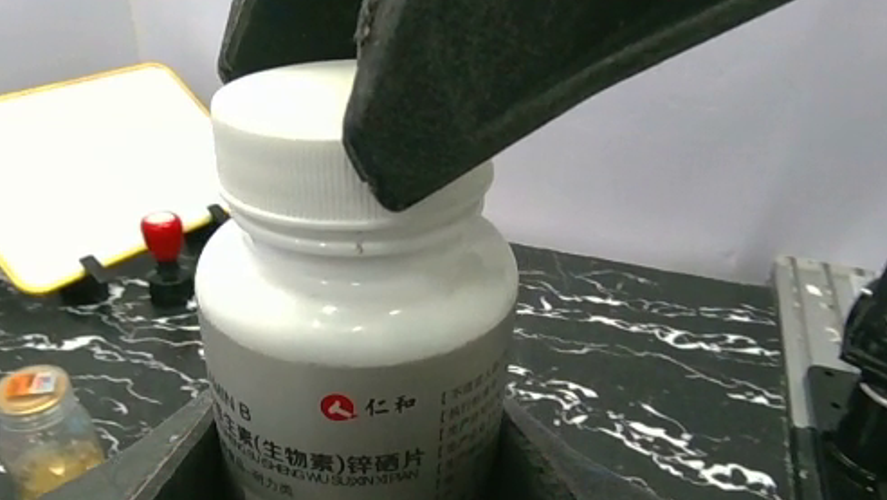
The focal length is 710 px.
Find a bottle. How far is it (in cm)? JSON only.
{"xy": [356, 318], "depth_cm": 9.1}
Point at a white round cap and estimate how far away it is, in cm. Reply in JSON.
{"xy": [287, 174], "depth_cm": 8.4}
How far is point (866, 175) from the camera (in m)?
0.620
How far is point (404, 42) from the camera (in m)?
0.072
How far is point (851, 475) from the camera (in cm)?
43.2
